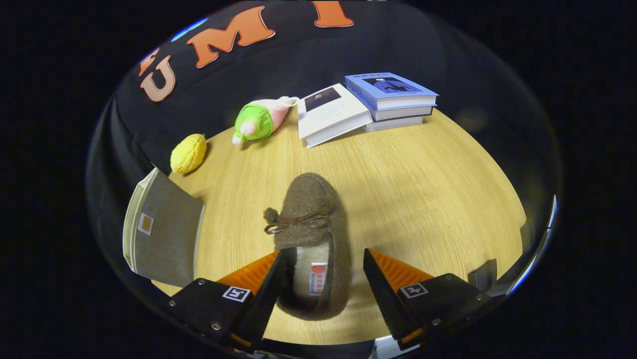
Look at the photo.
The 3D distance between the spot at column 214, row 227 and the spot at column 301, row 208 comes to 0.25m.
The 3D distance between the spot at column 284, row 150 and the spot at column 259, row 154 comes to 0.08m.
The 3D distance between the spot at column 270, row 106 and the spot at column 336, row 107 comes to 0.17m.
